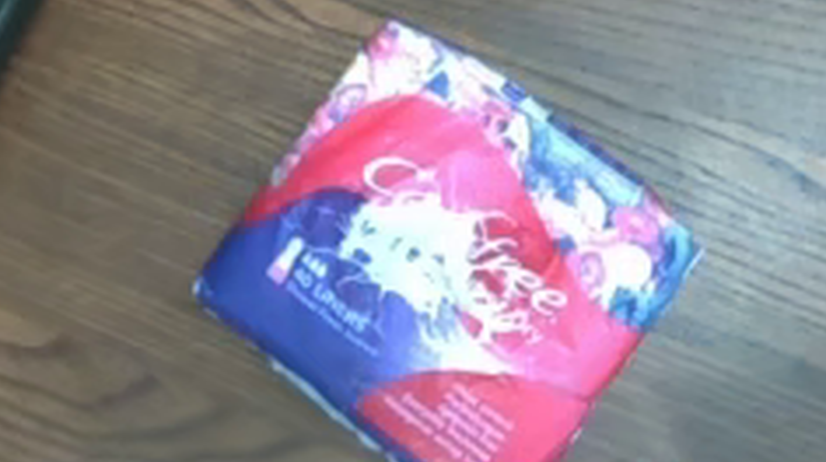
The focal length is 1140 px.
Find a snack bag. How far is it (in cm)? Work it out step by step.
Position in the image: (446, 271)
Edges: (339, 414), (562, 126)
Size in the image = sqrt((562 - 339)**2 + (414 - 126)**2) = 364 px
Real size ~ 12.0 cm
Depth = focal length * real size / size in the image = 1140 * 12.0 / 364 = 37.6 cm
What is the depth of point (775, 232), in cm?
41.3
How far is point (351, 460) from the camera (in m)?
0.424
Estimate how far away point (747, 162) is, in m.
0.419
